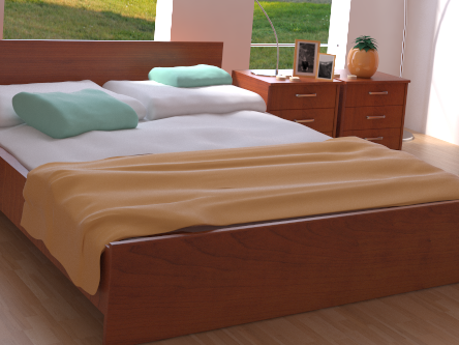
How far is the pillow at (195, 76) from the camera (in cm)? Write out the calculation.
Opposite edges: (149, 79), (229, 73)
True size ≈ 39.1 cm
Size in the image = sqrt((229 - 149)^2 + (79 - 73)^2) = 80 px
Focal length ≈ 920 px
Distance from the camera = focal length * true size / size in the image = 920 * 39.1 / 80 = 449.6 cm
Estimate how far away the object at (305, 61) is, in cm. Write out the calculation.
Opposite edges: (306, 39), (303, 78)
True size ≈ 20.1 cm
Size in the image = sqrt((306 - 303)^2 + (78 - 39)^2) = 39 px
Distance from the camera = focal length * true size / size in the image = 920 * 20.1 / 39 = 474.2 cm
